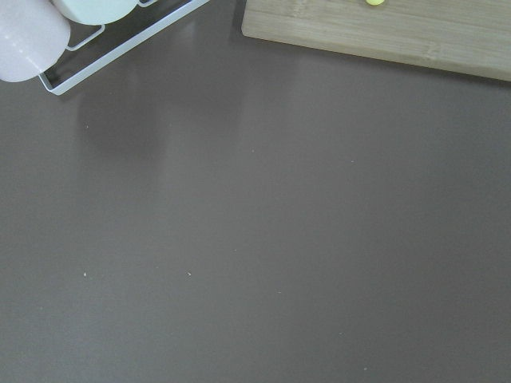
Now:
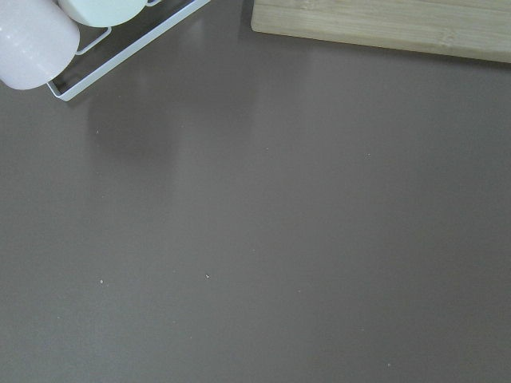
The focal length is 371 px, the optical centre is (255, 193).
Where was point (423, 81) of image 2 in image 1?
[407, 92]
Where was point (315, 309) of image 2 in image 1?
[293, 309]
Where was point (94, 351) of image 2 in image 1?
[74, 342]
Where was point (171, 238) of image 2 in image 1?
[155, 234]
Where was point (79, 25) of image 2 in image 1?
[71, 22]
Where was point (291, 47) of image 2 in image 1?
[280, 53]
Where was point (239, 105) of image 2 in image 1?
[228, 107]
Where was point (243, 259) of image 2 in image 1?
[225, 258]
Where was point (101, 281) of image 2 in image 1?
[85, 274]
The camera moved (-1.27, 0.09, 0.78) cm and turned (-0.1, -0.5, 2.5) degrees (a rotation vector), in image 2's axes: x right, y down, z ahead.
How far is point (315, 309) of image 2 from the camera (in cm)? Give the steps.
Match in image 1: (293, 309)
Lens distortion: small
Corrected for the turn = (293, 309) rotated by (0.1, 0.5, -2.5) degrees = (301, 307)
Disparity in x = 301 - 315 = -14 px
Pixels from centre = 301 - 255 = 46 px
Depth = (focal length * move right - pixels from centre * move ahead) / disparity = (371 * (-1.27) - 46 * 0.78) / (-14) = (-471.17 - 35.88) / (-14) = -507.05 / (-14) = 36.2 cm
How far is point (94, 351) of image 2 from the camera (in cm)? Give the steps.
Match in image 1: (74, 342)
Lens distortion: small
Corrected for the turn = (74, 342) rotated by (0.1, 0.5, -2.5) degrees = (85, 348)
Disparity in x = 85 - 94 = -9 px, too small to triangulate
Depth by eye: about 37.8 cm
